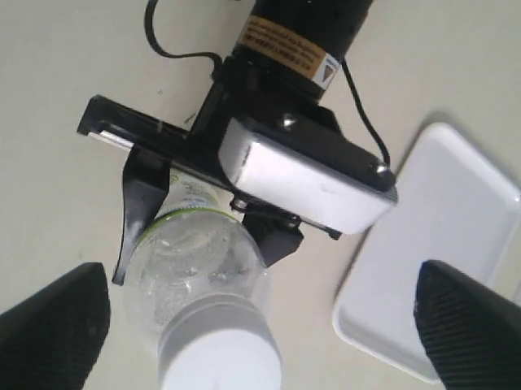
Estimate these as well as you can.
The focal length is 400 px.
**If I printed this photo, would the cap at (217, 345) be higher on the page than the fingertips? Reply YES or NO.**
NO

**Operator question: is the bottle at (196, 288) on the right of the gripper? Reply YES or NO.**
NO

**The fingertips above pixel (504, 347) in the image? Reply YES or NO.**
YES

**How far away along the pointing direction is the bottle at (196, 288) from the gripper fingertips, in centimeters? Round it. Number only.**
3

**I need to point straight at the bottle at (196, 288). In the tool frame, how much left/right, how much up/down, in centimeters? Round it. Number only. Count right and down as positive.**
(-3, 2)

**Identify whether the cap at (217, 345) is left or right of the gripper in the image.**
left

